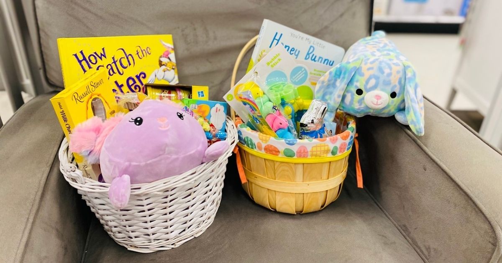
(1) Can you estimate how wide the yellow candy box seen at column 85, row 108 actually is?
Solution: Somewhere near 118 mm.
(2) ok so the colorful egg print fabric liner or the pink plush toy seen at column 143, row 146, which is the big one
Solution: The pink plush toy.
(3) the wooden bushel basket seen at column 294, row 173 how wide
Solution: I'd estimate 229 mm.
